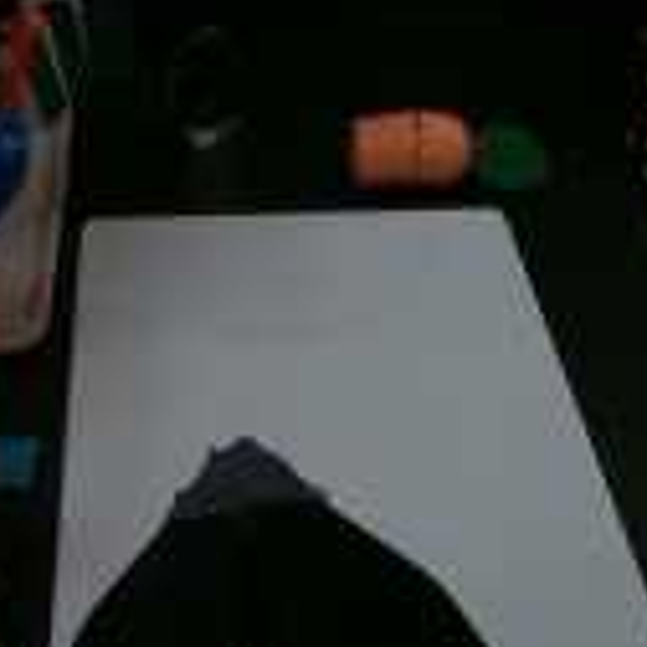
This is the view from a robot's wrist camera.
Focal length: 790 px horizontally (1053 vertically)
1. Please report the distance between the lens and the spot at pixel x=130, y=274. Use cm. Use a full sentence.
In camera coordinates, the spot at pixel x=130, y=274 has a depth of 45.6 centimeters.
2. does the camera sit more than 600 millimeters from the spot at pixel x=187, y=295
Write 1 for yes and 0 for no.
0
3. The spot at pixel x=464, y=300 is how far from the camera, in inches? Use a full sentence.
Along the camera's viewing axis, the spot at pixel x=464, y=300 is 18.7 inches out.
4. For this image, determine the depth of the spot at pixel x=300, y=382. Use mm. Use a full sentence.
The distance between the lens and the spot at pixel x=300, y=382 is 425 millimeters.
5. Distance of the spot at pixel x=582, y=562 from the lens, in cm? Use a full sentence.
The estimated depth of the spot at pixel x=582, y=562 from the camera is 38.4 centimeters.
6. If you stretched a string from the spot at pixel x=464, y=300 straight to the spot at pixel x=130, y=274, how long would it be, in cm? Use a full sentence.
The spot at pixel x=130, y=274 lies at a distance from the spot at pixel x=464, y=300 of about 19.5 centimeters.
